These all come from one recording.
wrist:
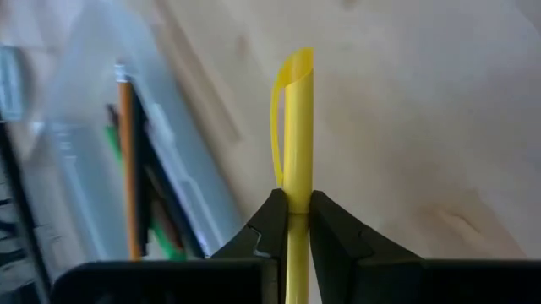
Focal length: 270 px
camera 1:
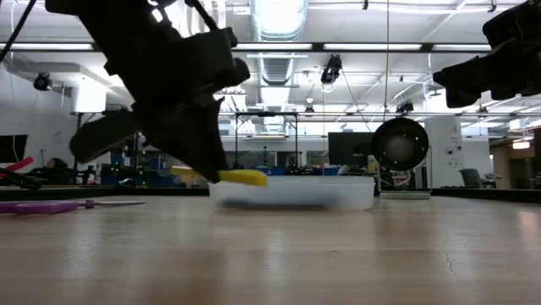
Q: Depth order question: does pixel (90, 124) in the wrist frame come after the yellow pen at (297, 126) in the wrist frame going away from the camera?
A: Yep
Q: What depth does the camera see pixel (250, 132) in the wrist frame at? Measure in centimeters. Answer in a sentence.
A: In camera coordinates, pixel (250, 132) in the wrist frame has a depth of 16.3 cm.
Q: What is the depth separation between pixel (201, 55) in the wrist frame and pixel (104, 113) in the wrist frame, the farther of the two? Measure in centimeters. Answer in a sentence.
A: The distance from the camera to pixel (104, 113) in the wrist frame exceeds that to pixel (201, 55) in the wrist frame by 7.0 cm.
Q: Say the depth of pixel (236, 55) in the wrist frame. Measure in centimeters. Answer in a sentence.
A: The scene depth at pixel (236, 55) in the wrist frame is 16.2 cm.
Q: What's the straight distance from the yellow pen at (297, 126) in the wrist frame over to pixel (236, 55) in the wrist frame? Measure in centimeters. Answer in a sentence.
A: A string stretched from the yellow pen at (297, 126) in the wrist frame to pixel (236, 55) in the wrist frame would measure 8.8 cm.
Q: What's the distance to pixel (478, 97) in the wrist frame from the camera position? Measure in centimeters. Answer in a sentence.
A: Looking through the camera, pixel (478, 97) in the wrist frame is about 9.9 cm away.
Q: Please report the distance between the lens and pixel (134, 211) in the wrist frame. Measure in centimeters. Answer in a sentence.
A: The z-distance from the camera to pixel (134, 211) in the wrist frame is 20.1 cm.
